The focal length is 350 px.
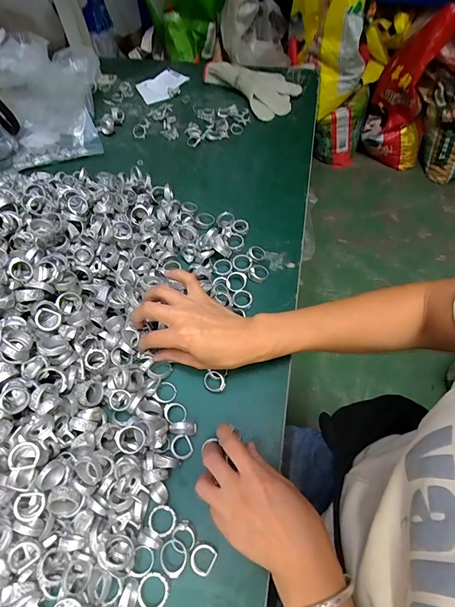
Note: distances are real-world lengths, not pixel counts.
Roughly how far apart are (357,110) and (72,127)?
1.37 m

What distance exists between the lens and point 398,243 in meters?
1.41

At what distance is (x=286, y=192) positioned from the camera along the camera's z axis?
552 mm

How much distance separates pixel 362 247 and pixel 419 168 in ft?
1.97

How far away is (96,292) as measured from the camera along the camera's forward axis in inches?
16.37

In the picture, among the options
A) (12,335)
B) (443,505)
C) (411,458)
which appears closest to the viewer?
(443,505)

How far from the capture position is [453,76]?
1.37 metres

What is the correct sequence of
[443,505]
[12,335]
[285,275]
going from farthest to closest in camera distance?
[285,275] → [12,335] → [443,505]

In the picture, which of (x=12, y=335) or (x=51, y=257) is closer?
(x=12, y=335)

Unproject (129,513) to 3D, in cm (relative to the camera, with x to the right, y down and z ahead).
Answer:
(-8.8, 18.9, 31.6)

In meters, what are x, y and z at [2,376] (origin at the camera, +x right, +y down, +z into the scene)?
(-0.203, 0.066, 0.316)

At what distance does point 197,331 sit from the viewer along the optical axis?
0.34 meters

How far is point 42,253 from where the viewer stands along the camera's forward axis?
1.238ft

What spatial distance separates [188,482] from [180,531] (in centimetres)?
4.3

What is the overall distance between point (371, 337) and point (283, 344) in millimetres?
98

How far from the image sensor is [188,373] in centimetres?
39.8

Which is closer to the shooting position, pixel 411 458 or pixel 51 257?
pixel 411 458

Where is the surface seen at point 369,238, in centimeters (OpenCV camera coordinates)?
(58.3, -26.5, 143.8)

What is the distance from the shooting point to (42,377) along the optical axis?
331 mm

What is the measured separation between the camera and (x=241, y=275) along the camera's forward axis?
0.45m

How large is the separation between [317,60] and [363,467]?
1553 millimetres

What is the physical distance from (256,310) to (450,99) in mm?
1564

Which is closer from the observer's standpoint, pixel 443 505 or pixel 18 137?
pixel 443 505
